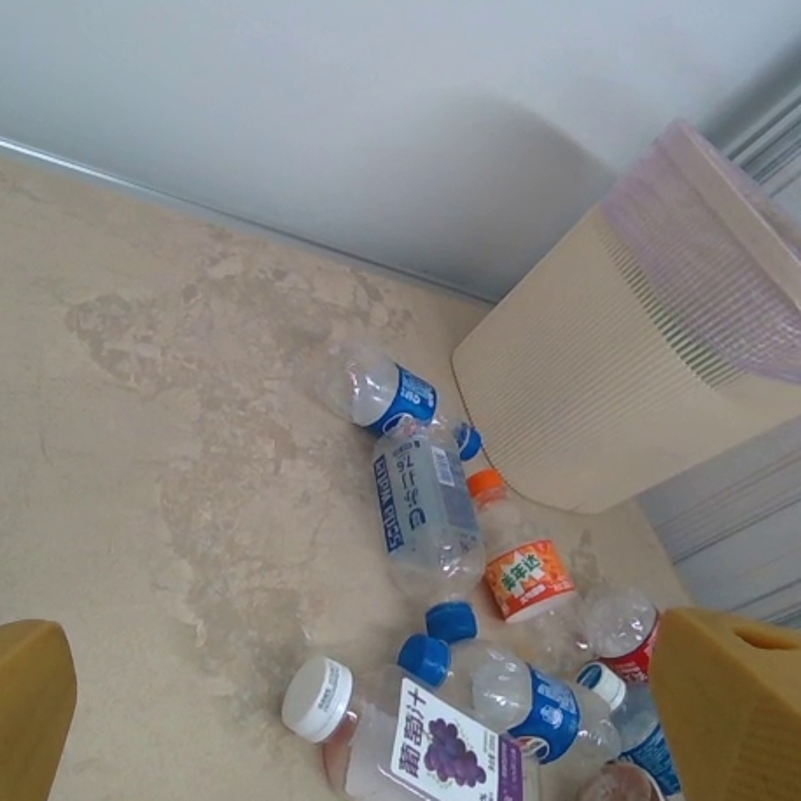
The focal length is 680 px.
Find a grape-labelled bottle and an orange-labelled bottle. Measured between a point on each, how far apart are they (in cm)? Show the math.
Grape-labelled bottle: at (436, 763), depth ~ 35.7 cm
Orange-labelled bottle: at (523, 578), depth ~ 49.9 cm
Gap across the image ~ 10.2 cm
Depth gap = 49.9 - 35.7 = 14.2 cm
Straight-line distance = sqrt(gap across the image**2 + depth gap**2) = sqrt(10.2**2 + 14.2**2) = 17.5 cm
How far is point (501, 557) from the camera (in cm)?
51.2
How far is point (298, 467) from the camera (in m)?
0.49
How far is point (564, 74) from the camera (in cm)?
72.2
